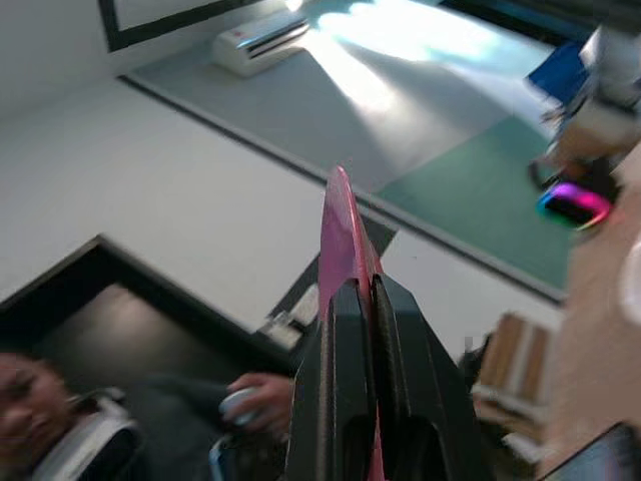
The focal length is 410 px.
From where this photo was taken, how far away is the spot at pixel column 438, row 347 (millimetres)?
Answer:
75 millimetres.
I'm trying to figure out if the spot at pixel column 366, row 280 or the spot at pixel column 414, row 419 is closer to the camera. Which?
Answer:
The spot at pixel column 414, row 419.
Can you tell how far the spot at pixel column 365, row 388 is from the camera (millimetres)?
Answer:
66 millimetres.
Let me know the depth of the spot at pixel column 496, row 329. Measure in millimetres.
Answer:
1008 millimetres.
